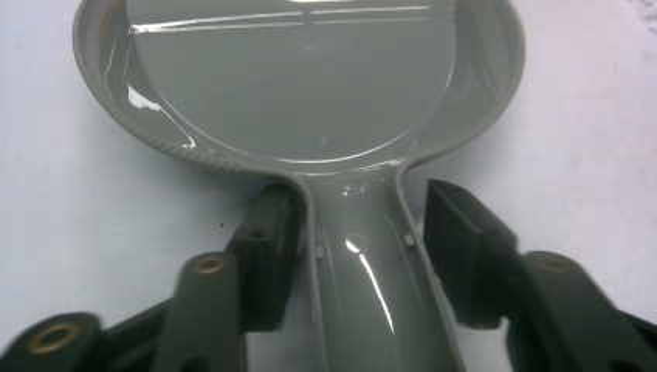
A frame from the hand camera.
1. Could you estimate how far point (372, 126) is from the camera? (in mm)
Somewhere near 130 mm.
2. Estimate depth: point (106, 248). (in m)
Estimated at 0.114 m.
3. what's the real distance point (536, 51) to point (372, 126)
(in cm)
Looks like 11.1 cm.
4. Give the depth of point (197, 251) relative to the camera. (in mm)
Roughly 115 mm from the viewpoint.
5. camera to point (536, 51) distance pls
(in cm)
The depth is 17.3 cm.
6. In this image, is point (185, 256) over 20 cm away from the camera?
No
